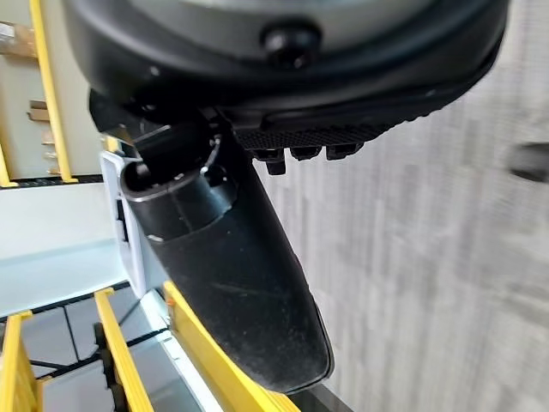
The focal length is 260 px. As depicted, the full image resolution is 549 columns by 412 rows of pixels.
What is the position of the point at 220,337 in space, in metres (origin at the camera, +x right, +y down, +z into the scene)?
(-0.018, 0.042, 0.088)

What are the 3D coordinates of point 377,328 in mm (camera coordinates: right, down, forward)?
(303, 337, 759)

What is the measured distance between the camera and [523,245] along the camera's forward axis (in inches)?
18.84

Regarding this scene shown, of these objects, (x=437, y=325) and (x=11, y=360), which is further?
(x=11, y=360)

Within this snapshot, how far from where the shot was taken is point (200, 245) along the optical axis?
0.236 ft

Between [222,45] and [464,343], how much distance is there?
768 millimetres

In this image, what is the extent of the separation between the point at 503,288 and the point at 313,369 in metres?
0.61

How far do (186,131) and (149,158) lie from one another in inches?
0.49

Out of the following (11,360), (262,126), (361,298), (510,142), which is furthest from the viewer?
(11,360)

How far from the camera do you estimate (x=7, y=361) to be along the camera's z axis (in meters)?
1.08

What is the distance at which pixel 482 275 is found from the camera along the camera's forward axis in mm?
538

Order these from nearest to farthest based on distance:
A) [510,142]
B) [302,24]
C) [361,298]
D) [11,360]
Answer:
[302,24] < [510,142] < [361,298] < [11,360]

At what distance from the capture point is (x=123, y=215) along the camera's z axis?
1184 millimetres

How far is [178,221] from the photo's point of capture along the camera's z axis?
6.8cm

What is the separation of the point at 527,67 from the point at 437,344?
0.60 metres

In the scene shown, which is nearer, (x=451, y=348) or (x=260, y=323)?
(x=260, y=323)

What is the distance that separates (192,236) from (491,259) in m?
0.65

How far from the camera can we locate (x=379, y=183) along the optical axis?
0.68 meters

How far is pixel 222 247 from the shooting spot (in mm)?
73

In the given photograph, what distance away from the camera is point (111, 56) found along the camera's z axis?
1.89 inches

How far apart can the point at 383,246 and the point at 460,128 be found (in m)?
0.33

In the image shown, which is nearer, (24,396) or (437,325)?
(437,325)

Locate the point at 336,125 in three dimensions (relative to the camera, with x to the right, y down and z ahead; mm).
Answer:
(17, -24, 70)
